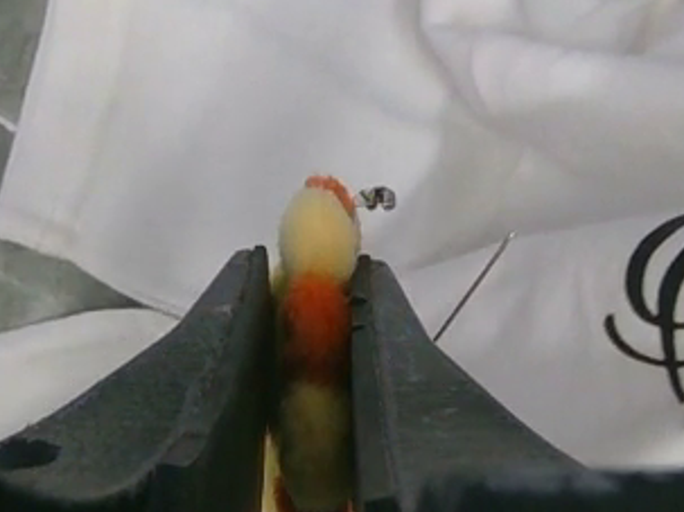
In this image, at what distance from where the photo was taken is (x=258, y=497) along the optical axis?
4.67 inches

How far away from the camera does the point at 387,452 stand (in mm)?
78

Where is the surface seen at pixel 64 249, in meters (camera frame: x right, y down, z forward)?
(-0.075, -0.002, 0.267)

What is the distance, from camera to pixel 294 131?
0.28 meters

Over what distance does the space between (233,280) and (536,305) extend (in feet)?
0.40

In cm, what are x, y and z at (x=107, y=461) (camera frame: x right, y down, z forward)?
(-1.7, 1.5, 7.5)

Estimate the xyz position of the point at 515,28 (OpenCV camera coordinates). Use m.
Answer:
(0.052, -0.068, 0.283)

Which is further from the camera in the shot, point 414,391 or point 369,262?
point 369,262

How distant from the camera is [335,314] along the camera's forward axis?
0.13 meters

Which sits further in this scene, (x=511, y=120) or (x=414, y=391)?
(x=511, y=120)

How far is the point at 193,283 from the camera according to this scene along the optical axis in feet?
0.89

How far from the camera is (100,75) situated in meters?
0.27

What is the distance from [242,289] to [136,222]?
6.12 inches

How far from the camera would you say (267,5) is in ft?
0.92

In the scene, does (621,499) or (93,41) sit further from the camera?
(93,41)

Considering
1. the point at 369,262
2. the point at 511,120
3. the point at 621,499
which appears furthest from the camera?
the point at 511,120

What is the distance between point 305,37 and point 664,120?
0.351 feet

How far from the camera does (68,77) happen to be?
27.1 cm

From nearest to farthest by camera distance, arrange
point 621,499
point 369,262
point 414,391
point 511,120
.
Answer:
1. point 621,499
2. point 414,391
3. point 369,262
4. point 511,120

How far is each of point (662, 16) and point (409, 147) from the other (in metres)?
0.09

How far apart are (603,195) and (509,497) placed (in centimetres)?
23.8

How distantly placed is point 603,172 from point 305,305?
0.15 m

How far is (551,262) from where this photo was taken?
0.23m
